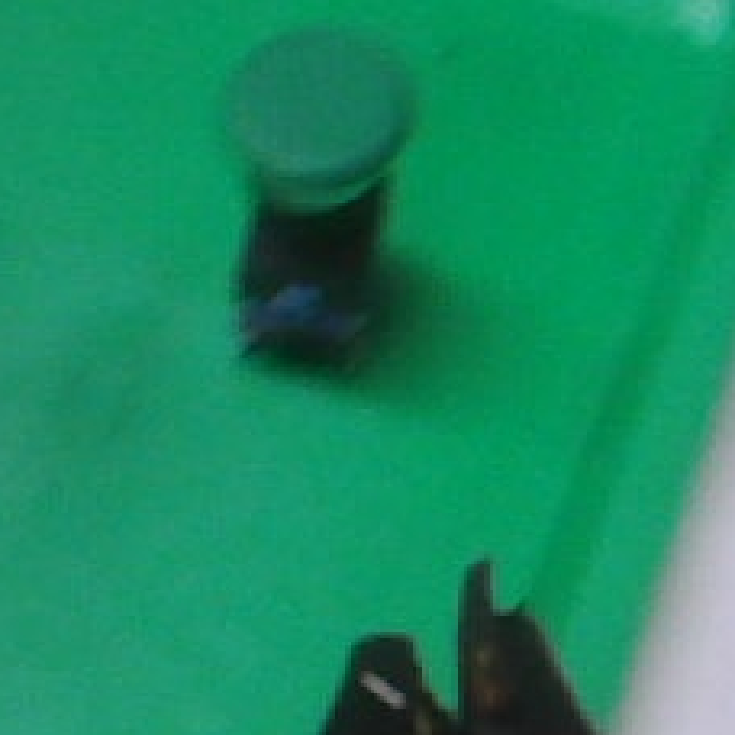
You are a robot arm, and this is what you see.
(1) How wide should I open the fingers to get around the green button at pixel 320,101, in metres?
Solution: 0.035
